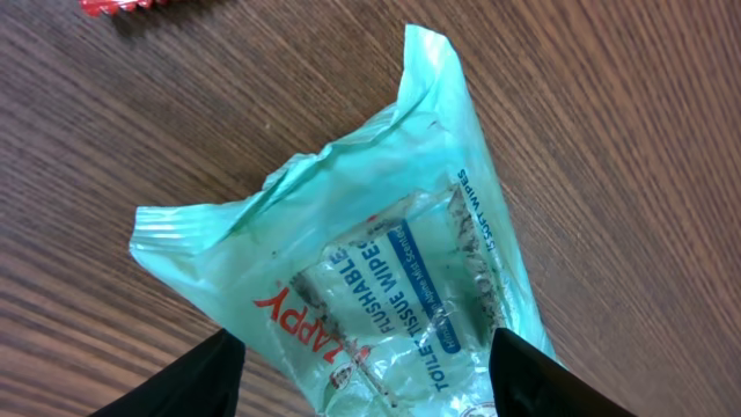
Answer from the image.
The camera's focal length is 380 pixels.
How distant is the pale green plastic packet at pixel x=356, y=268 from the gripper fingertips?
24 mm.
